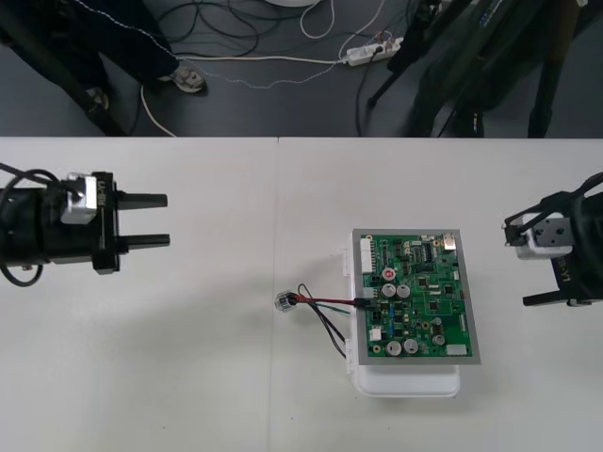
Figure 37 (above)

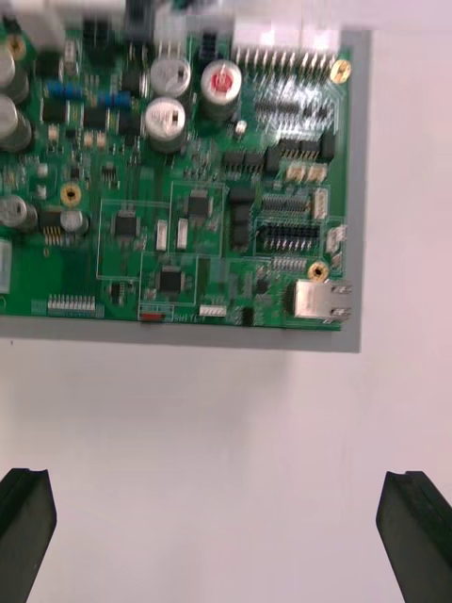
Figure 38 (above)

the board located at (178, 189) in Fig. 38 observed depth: 177mm
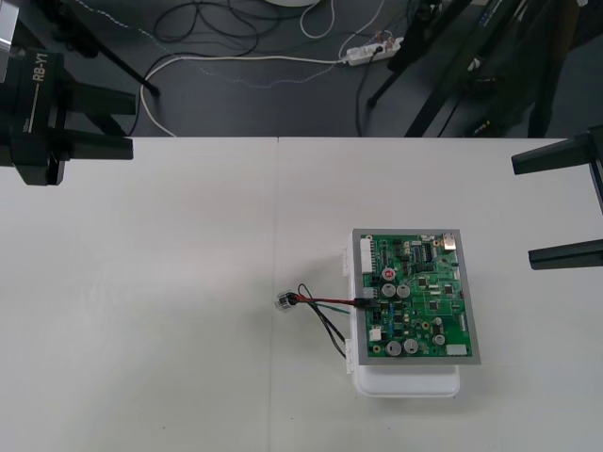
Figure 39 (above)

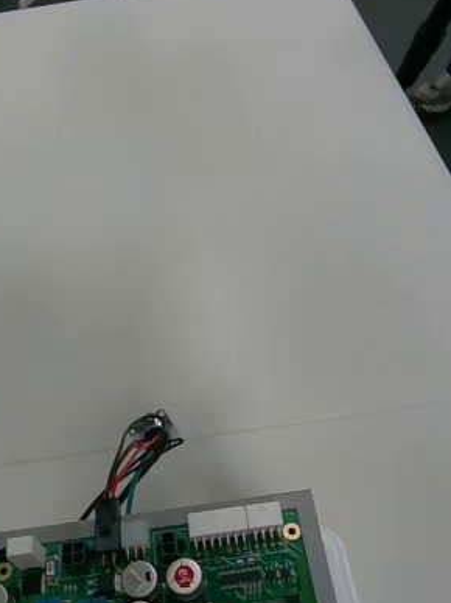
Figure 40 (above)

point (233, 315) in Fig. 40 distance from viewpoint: 626mm
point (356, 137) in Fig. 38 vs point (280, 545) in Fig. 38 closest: point (356, 137) in Fig. 38
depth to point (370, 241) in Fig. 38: 331mm
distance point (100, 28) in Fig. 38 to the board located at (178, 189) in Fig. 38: 82mm
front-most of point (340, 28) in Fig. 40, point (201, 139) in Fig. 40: point (201, 139) in Fig. 40
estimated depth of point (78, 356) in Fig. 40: 602mm
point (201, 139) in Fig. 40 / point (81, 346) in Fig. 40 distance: 352mm
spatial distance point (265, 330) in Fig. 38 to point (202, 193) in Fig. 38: 72mm
